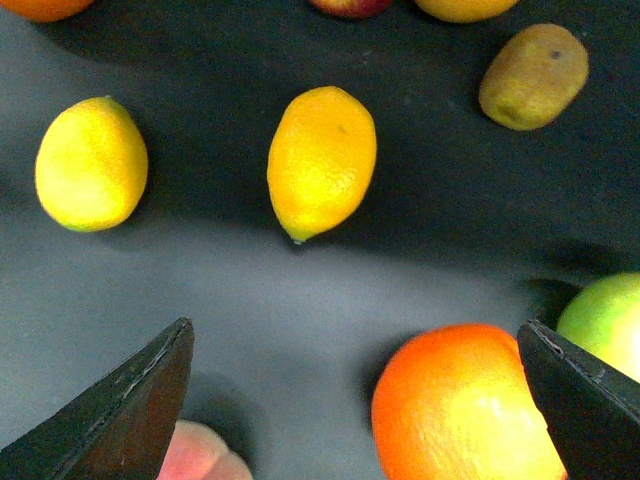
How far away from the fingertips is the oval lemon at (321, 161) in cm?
12.3

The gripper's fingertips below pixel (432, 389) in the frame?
no

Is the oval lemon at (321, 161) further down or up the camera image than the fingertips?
up

